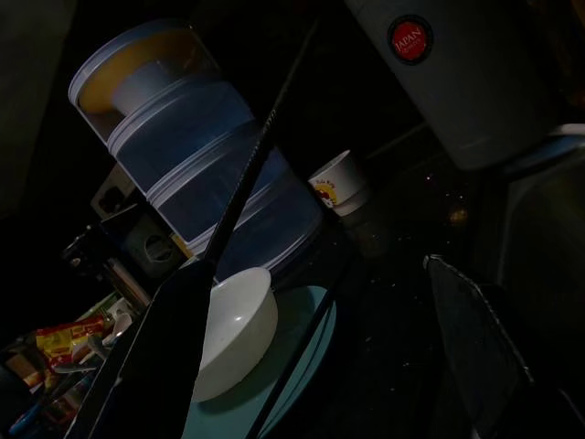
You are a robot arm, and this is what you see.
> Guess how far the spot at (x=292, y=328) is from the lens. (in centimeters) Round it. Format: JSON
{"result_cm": 34}
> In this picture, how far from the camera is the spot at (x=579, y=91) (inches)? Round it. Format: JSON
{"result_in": 15}
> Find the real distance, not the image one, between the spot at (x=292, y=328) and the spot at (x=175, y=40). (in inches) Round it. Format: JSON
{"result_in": 19}
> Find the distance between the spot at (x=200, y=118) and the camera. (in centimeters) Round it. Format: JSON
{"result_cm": 58}
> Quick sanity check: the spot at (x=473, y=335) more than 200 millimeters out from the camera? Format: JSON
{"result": false}
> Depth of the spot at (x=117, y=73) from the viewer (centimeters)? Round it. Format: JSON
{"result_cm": 55}
